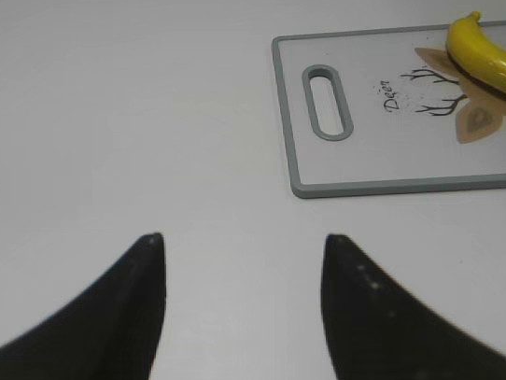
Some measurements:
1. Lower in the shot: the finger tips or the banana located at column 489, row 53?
the finger tips
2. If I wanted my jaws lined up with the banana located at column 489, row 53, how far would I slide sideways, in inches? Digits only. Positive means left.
-9.7
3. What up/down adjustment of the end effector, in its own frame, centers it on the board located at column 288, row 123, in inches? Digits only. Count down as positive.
2.5
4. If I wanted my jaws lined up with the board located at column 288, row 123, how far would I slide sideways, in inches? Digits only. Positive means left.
-1.9
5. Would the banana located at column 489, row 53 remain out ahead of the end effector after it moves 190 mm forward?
yes
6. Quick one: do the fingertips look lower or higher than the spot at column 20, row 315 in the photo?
higher
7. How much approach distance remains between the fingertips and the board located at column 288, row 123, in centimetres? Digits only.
32.8
